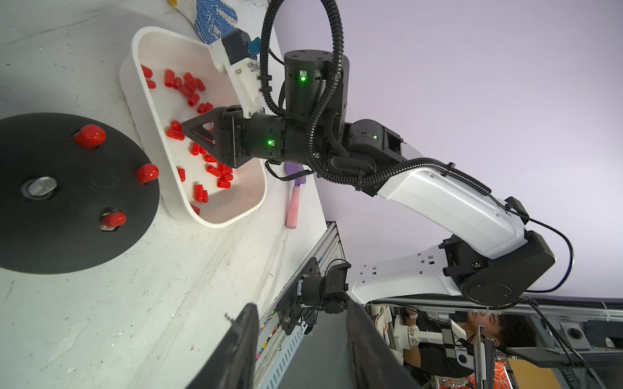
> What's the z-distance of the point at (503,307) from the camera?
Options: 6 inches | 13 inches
13 inches
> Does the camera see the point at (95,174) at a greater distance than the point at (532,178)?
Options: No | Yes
No
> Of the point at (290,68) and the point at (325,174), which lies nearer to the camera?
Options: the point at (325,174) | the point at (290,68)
the point at (290,68)
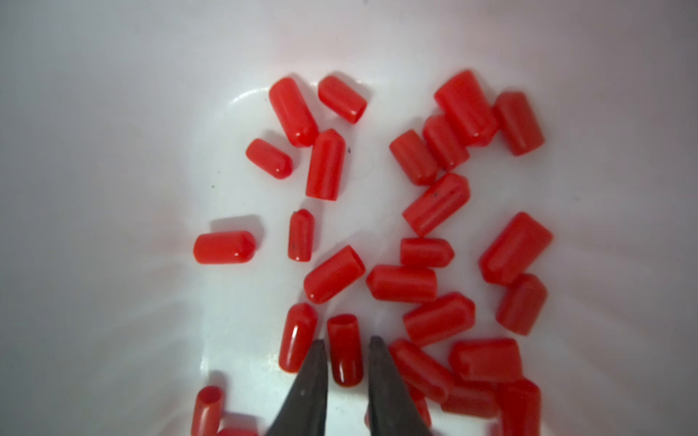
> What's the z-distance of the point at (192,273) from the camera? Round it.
4 inches
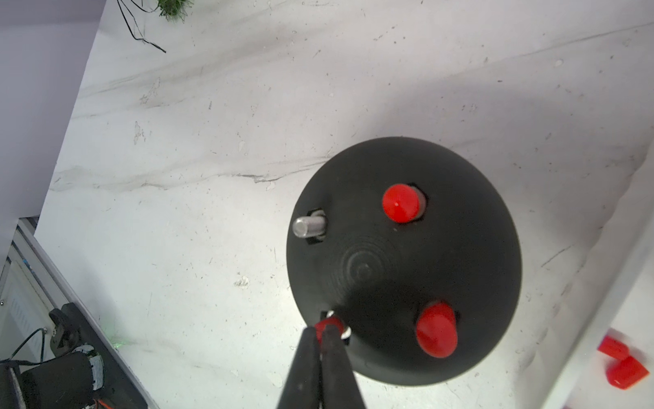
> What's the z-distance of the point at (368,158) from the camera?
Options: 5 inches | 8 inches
5 inches
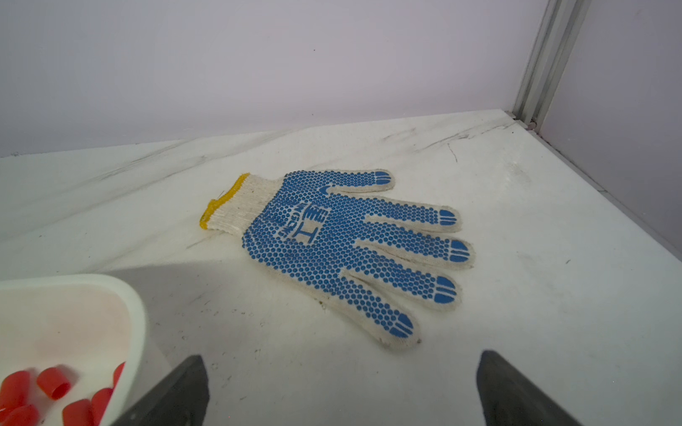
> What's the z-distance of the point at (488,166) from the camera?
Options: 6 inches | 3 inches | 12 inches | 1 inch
12 inches
